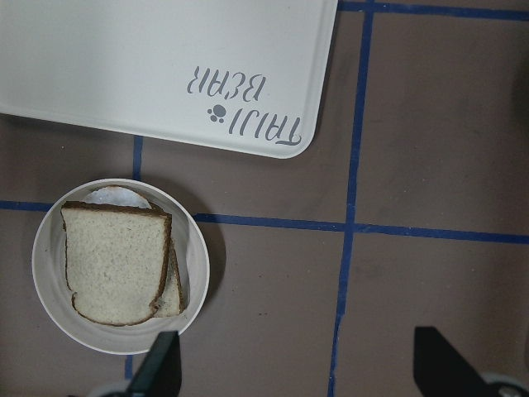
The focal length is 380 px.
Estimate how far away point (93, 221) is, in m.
0.396
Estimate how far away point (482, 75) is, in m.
0.412
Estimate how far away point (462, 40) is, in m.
0.410
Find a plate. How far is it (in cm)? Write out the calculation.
Pixel: (49, 289)
Edge pixels: (43, 306), (196, 223)
Size in the image = √((196 - 43)² + (306 - 223)²) = 174 px
Physical size ≈ 19.9 cm
Depth = focal length · physical size / size in the image = 380 · 19.9 / 174 = 43.5 cm
